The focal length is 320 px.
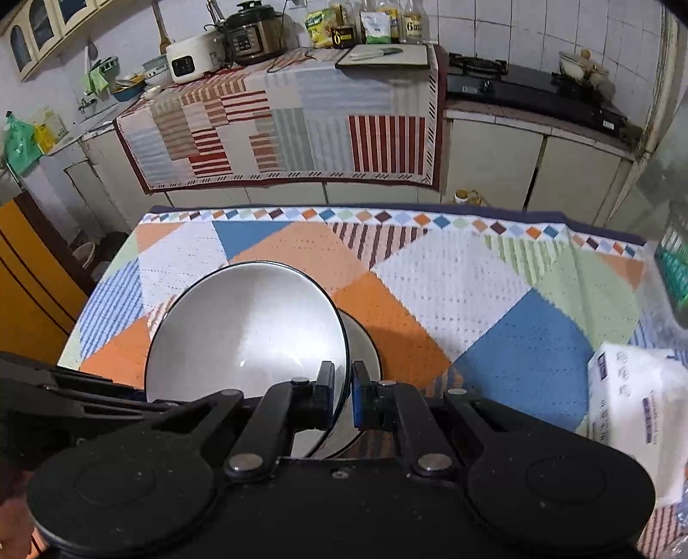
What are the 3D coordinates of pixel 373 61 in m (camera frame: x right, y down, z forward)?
(0.099, -0.676, 0.731)

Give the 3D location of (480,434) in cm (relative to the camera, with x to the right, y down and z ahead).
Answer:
(3.4, 3.2, 6.7)

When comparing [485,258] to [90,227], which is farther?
[90,227]

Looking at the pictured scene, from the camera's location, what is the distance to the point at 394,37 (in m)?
0.912

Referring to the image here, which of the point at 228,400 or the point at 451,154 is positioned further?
the point at 451,154

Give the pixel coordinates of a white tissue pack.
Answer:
[636,400]

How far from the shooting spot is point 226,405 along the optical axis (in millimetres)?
82

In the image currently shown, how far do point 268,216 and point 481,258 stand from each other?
0.258 meters

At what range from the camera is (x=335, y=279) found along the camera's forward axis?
0.317 metres

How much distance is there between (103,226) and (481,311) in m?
2.299

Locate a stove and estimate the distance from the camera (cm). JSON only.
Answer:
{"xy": [529, 86], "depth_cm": 73.1}

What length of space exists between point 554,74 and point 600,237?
3.373 ft

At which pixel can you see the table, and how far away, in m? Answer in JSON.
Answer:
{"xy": [430, 275], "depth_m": 0.302}

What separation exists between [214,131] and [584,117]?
52.08 inches

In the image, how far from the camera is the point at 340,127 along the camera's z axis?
0.957 metres

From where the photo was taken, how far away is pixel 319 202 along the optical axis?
4.087 feet

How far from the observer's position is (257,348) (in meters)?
0.172

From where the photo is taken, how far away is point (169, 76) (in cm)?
105.5

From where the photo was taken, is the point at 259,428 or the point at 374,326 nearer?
the point at 259,428

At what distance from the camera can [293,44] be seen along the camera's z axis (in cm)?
104.6
